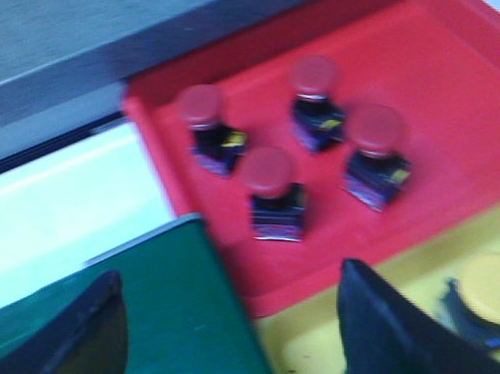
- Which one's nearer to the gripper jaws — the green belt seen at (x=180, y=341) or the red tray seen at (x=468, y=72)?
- the green belt
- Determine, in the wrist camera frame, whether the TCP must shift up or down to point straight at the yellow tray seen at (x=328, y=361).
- down
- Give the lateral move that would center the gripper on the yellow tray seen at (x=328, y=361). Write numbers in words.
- right: six centimetres
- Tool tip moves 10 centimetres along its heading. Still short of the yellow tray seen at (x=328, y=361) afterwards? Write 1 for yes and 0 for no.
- 1
